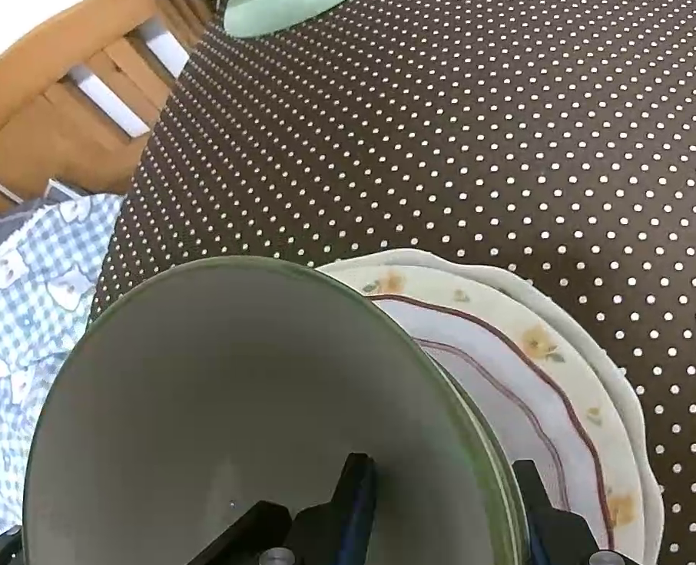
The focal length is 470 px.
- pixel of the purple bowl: Can't see any purple bowl
